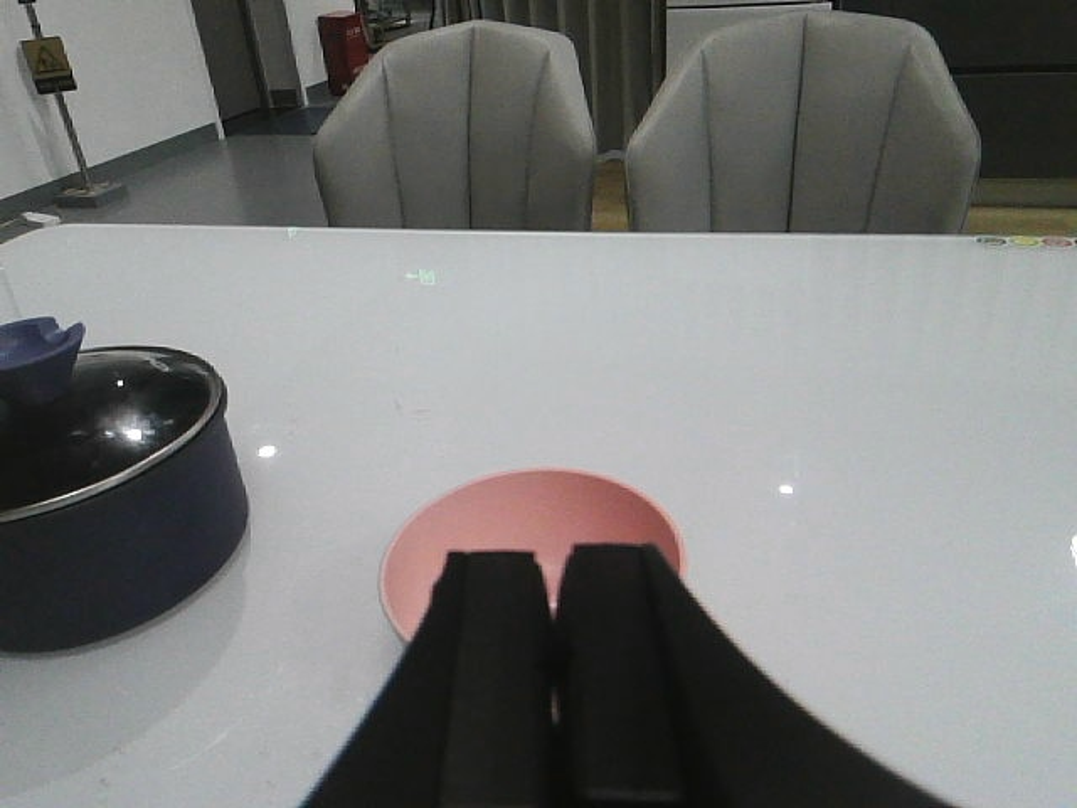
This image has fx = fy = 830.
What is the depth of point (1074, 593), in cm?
40.8
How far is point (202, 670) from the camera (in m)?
0.41
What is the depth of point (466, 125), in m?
1.39
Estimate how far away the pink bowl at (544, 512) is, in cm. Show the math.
True span ≈ 13.6 cm
Edges: (381, 572), (662, 510)
Span in pixels = √((662 − 381)² + (572 − 510)²) = 288 px
Depth = focal length × true span ÷ span in pixels = 830 × 13.6 ÷ 288 = 39.2 cm
